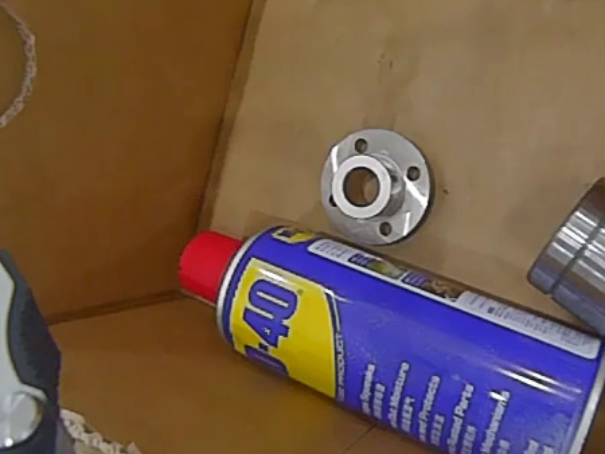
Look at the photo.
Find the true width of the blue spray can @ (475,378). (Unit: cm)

6.2 centimetres

